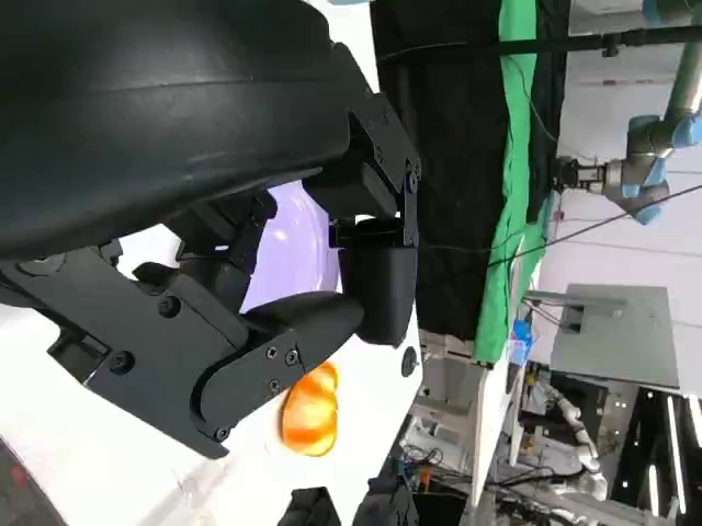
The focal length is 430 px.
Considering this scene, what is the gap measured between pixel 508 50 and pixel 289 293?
2.055 ft

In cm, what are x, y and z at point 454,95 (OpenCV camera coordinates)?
(19.5, -33.9, 86.0)

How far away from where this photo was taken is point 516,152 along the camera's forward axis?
879 millimetres

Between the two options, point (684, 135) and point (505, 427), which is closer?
point (684, 135)

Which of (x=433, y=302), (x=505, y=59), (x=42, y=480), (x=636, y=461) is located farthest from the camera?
(x=636, y=461)

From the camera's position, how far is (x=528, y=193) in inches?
41.27

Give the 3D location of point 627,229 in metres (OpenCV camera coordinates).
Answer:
(1.063, -0.139, 1.680)

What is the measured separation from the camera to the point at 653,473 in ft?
12.254

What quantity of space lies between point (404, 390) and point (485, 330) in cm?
33.0

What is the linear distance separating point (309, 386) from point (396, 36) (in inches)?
28.85

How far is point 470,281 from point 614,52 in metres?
0.511

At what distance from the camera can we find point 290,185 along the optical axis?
1.363 feet

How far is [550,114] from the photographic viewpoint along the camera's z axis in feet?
3.575

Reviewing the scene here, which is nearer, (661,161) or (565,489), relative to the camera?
(661,161)

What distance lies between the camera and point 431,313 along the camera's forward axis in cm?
106.3

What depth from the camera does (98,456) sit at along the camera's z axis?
0.910 ft

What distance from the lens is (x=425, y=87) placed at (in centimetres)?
88.0

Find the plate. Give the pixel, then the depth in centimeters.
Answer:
[292,246], 43.0 centimeters
